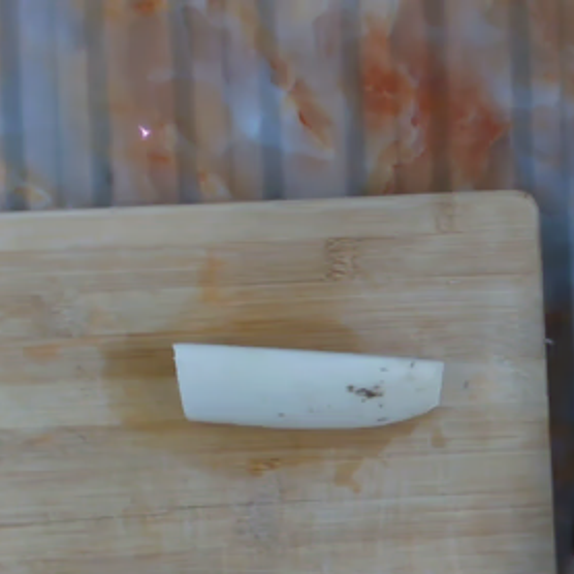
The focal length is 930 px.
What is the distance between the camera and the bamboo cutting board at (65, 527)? 42.6 cm or so.
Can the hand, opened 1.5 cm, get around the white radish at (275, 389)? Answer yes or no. No
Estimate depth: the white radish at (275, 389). Roughly 39.6 cm.
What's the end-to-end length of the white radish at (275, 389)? Around 11.3 cm long.
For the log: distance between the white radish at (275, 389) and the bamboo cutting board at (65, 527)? Just about 12.1 cm.
